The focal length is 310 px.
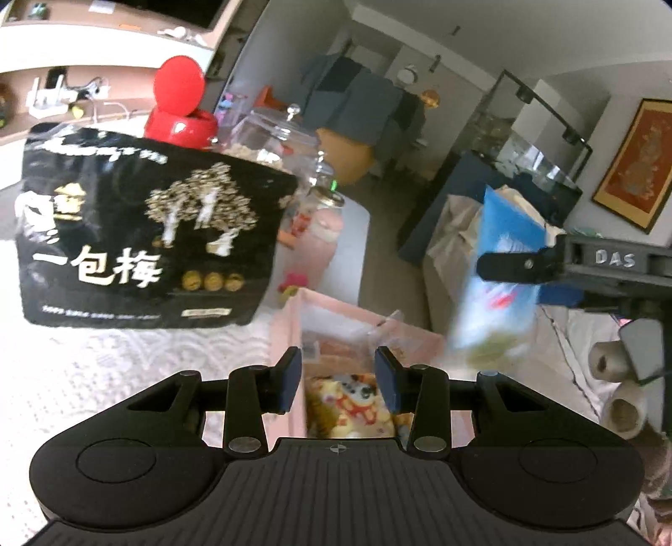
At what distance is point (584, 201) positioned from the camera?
1775 millimetres

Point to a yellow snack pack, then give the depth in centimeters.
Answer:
(353, 407), 25.4 centimeters

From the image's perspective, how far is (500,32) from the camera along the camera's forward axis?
8.087ft

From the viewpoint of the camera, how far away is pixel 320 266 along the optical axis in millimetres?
634

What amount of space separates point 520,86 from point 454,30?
247.6 centimetres

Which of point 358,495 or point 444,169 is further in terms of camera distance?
point 444,169

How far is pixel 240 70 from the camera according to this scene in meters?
2.40

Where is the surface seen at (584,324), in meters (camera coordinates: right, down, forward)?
(1.239, 0.240, 1.196)

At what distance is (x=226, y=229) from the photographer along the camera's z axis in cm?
25.7

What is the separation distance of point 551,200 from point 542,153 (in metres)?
0.96

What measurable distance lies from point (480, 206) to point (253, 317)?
1776 mm

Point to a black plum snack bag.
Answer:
(142,234)

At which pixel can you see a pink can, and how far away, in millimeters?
(328, 219), 595 millimeters

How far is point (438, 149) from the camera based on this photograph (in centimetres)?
388.1

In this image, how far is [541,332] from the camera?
1.12 meters

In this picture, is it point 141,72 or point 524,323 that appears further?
point 141,72

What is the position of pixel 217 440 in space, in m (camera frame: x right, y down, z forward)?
(-0.093, 0.129, 0.209)

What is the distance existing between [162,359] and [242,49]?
9.581 ft

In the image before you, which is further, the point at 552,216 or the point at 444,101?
the point at 444,101

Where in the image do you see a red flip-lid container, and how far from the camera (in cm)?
(181, 113), 76.4 cm

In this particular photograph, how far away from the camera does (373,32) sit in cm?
383.1

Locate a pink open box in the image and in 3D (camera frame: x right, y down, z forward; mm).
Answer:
[290,336], at (-39, 51, 263)
